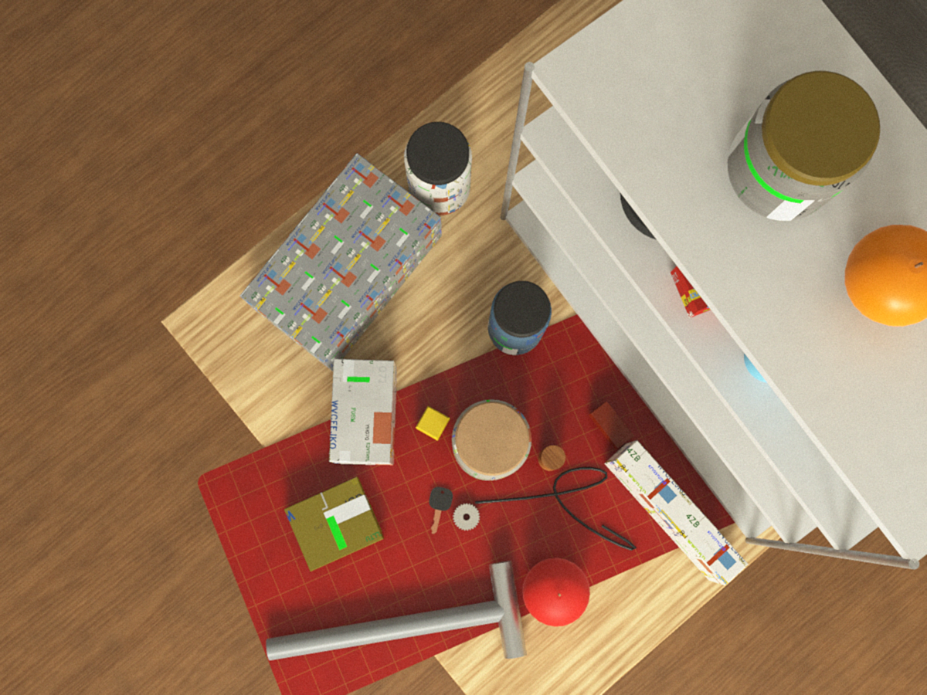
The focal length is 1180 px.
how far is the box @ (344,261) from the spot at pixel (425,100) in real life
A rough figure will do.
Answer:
1.0 metres.
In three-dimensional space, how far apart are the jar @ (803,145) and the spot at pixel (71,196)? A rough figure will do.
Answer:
1.8 metres.
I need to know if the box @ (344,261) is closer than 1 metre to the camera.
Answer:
Nope.
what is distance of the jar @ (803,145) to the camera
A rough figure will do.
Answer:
0.8 metres.
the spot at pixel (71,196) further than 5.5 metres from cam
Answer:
Nope.
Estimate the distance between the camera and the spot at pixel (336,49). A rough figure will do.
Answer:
2.3 metres.
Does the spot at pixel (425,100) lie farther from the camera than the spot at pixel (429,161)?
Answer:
Yep.
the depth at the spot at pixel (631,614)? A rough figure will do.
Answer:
1.4 metres.
